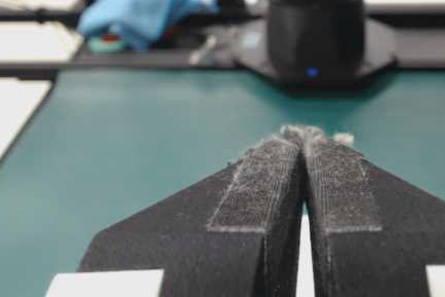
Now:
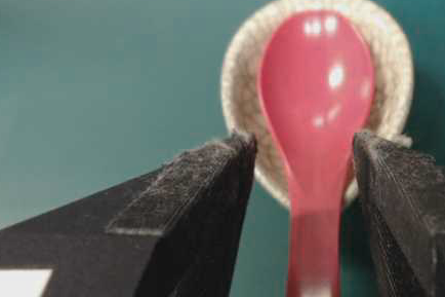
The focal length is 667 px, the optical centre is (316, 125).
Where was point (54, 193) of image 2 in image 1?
out of view
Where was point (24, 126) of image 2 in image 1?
out of view
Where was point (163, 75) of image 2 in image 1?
out of view
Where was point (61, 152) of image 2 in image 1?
out of view
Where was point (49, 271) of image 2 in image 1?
on the gripper
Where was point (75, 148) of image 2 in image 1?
out of view
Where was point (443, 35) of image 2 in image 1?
out of view
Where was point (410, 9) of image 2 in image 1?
out of view
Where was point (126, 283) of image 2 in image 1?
on the gripper
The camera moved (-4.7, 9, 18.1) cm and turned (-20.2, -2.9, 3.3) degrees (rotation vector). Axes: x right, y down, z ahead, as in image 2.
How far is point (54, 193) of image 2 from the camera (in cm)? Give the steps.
Same point in image 1: out of view, so can't triangulate
Estimated depth ~ 22.7 cm
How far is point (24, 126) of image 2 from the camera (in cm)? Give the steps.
Same point in image 1: out of view, so can't triangulate
Estimated depth ~ 24.7 cm
